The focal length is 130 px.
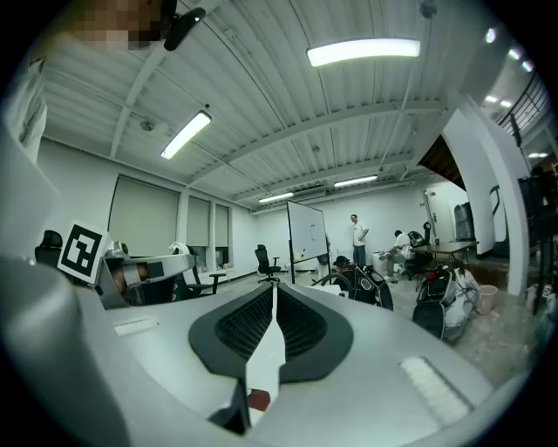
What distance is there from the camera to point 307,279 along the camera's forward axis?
341.6cm

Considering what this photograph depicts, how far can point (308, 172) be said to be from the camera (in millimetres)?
3296

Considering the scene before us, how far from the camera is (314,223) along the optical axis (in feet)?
7.476

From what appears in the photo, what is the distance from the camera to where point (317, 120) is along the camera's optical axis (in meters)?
1.636

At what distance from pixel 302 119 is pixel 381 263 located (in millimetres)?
3786

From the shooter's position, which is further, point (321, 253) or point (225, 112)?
point (321, 253)

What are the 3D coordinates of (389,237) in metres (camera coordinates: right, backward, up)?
(3.615, -3.461, -0.604)

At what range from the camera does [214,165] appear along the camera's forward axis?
2500mm

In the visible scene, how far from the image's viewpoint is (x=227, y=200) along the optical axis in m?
4.175

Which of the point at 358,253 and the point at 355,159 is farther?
the point at 358,253

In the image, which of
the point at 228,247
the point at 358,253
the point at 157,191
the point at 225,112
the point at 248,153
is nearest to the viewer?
the point at 225,112

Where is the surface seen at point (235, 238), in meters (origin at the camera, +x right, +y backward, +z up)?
(-1.459, -4.436, -0.684)

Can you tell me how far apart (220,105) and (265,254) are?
3.584 m

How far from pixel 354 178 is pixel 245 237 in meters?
4.099

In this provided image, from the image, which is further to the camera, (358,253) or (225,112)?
(358,253)

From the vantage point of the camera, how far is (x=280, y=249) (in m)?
4.802

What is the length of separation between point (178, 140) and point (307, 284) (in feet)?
12.660

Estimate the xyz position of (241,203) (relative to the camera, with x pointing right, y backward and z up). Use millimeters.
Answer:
(-1352, -4738, 571)

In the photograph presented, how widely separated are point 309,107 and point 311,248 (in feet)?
6.966

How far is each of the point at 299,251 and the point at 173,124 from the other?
2.669 meters

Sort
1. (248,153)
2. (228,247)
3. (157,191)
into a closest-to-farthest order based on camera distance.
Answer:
1. (248,153)
2. (157,191)
3. (228,247)

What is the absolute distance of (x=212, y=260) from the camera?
3.469 meters

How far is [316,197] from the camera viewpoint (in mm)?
4407
